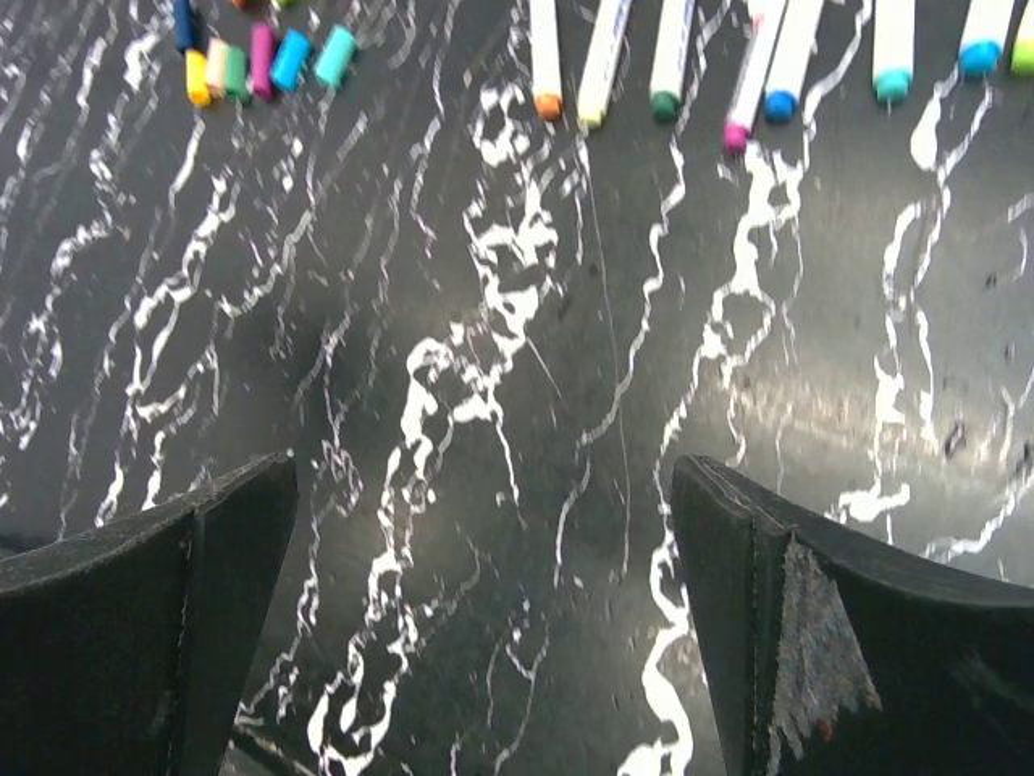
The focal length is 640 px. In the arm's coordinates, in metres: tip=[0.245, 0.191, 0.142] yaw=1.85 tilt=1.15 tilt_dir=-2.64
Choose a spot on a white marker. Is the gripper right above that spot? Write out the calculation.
White marker: pixel (601, 81)
Spot straight below the gripper: (626, 493)
Offset right in the picture ≈ 0.001 m
Offset up in the picture ≈ 0.184 m
Picture right, in the arm's axes = (cos(yaw), sin(yaw)) = (cos(1.85), sin(1.85)) = (-0.276, 0.961)
Picture up, in the arm's axes = (-sin(yaw), cos(yaw)) = (-0.961, -0.276)
Move = offset right * picture right + offset up * picture up = 0.001 * (-0.276, 0.961) + 0.184 * (-0.961, -0.276) = (-0.177, -0.050) m
Target = tip + move = (0.245, 0.191) + (-0.177, -0.050) = (0.068, 0.141) m
Length of the move = sqrt((-0.177)^2 + (-0.050)^2) = 0.184 m
Lined up (within 0.02 m)? 0.184 >= 0.02, so no
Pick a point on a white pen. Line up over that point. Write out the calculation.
White pen: pixel (546, 89)
Spot straight below the gripper: (626, 493)
Offset right in the picture ≈ -0.025 m
Offset up in the picture ≈ 0.185 m
Picture right, in the arm's axes = (cos(yaw), sin(yaw)) = (cos(1.85), sin(1.85)) = (-0.276, 0.961)
Picture up, in the arm's axes = (-sin(yaw), cos(yaw)) = (-0.961, -0.276)
Move = offset right * picture right + offset up * picture up = -0.025 * (-0.276, 0.961) + 0.185 * (-0.961, -0.276) = (-0.171, -0.075) m
Target = tip + move = (0.245, 0.191) + (-0.171, -0.075) = (0.074, 0.116) m
Length of the move = sqrt((-0.171)^2 + (-0.075)^2) = 0.187 m
Lined up before moving (within 0.02 m)? 0.187 >= 0.02, so no
